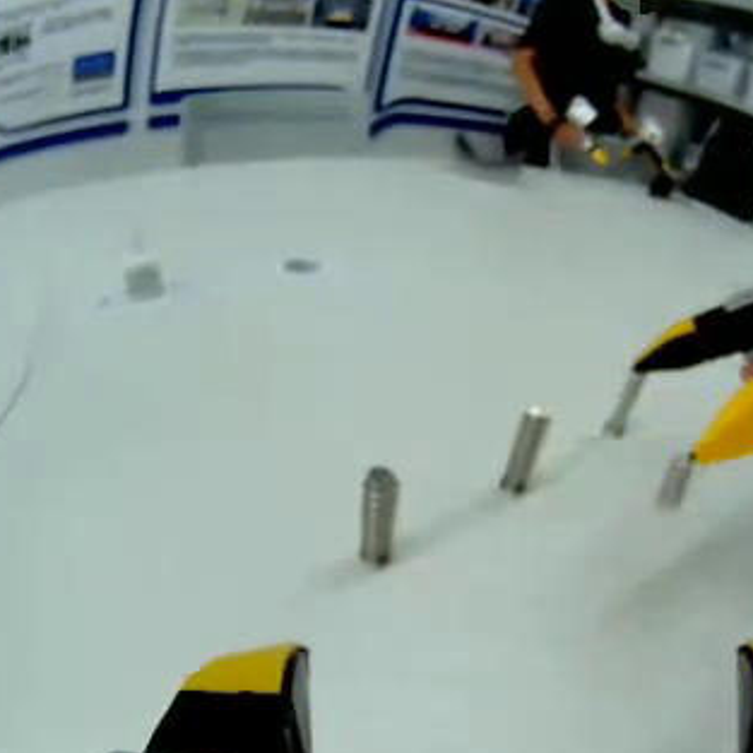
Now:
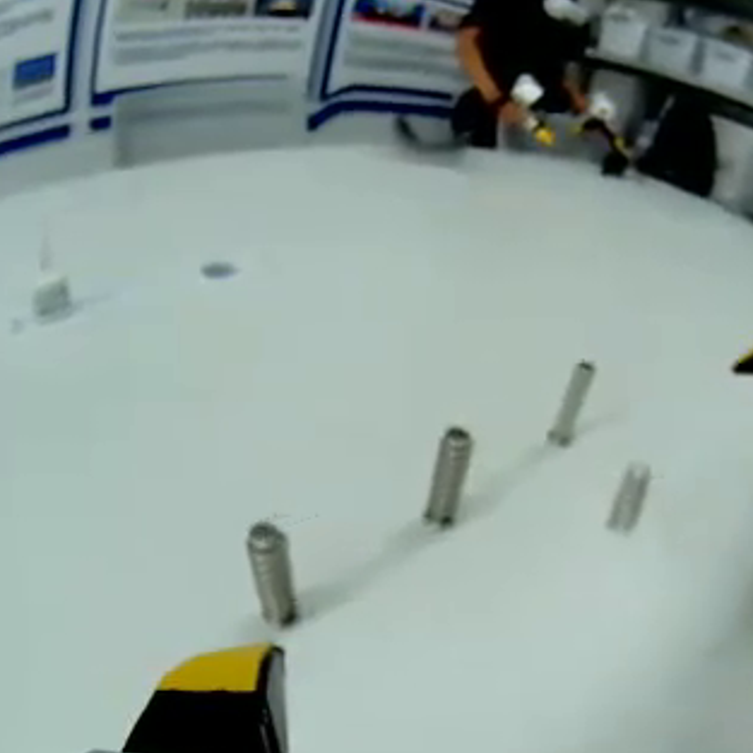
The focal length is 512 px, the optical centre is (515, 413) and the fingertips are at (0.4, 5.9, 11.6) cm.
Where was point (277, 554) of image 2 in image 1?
[387, 496]
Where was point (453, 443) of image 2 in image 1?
[532, 419]
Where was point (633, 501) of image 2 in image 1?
[679, 484]
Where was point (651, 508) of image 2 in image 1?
[695, 491]
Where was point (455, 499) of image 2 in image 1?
[529, 469]
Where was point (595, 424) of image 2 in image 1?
[646, 419]
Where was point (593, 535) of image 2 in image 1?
[645, 512]
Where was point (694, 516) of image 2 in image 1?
[732, 502]
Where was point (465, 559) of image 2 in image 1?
[534, 526]
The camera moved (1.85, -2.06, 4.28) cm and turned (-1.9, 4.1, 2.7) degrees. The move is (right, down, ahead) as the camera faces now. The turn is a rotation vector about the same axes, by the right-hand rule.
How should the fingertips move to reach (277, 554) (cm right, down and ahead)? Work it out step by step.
In image 1: (387, 496)
Lens distortion: too large to triangulate
Depth by eye ≈ 16.3 cm
Right of the camera ≈ -8.4 cm
Down from the camera ≈ 5.0 cm
From the fingertips = (right, down, depth) - fingertips = (-8.4, 5.0, 16.3) - (0.4, 5.9, 11.6) = (-8.8, -0.9, 4.7) cm
Between the fingers? no
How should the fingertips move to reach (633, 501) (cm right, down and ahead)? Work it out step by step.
In image 1: (679, 484)
Lens distortion: small
With the camera's turn undone = (679, 484) rotated by (1.9, -4.1, -2.7) degrees = (642, 459)
Shift in y = 459 - 501 = -42 px
Pixels from centre = 459 - 413 = 46 px
Depth = (focal length * move down - pixels from centre * move ahead) / shift = (512 * (-2.06) - 46 * 4.28) / (-42) = (-1054.72 - 196.88) / (-42) = -1251.6 / (-42) = 29.8 cm
Right of the camera ≈ 7.1 cm
Down from the camera ≈ 5.2 cm
From the fingertips = (right, down, depth) - fingertips = (7.1, 5.2, 29.8) - (0.4, 5.9, 11.6) = (6.7, -0.7, 18.2) cm
Between the fingers? no
